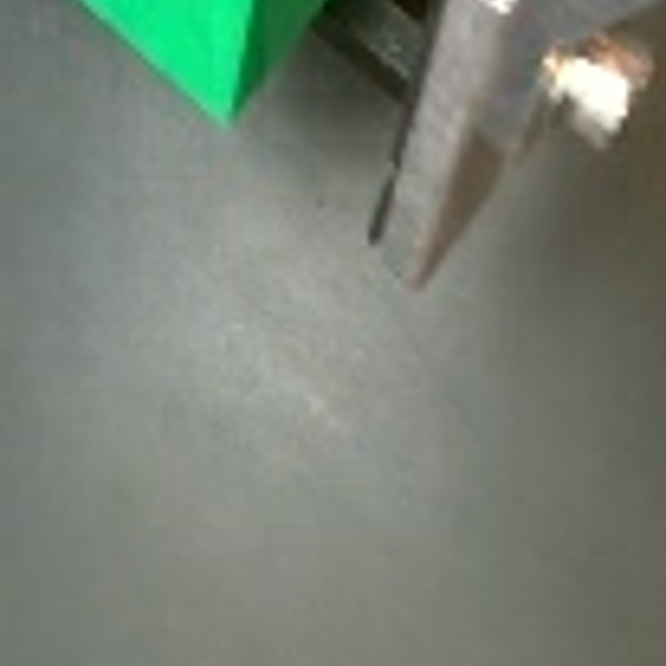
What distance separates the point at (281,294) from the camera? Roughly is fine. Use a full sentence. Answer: The range from the camera to the point at (281,294) is 22 cm.
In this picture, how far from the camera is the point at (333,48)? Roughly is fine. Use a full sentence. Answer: From the viewpoint of this photo, the point at (333,48) is 22 cm away.
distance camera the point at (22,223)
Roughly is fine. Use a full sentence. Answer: The camera is separated from the point at (22,223) by 23 cm.
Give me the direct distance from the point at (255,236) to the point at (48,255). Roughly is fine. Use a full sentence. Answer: The distance of the point at (255,236) from the point at (48,255) is about 5 cm.
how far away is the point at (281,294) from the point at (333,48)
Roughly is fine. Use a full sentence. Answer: The actual distance between the point at (333,48) and the point at (281,294) is close to 4 cm.
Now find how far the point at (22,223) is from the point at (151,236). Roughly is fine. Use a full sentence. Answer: The vector from the point at (151,236) to the point at (22,223) has a length of 3 cm.
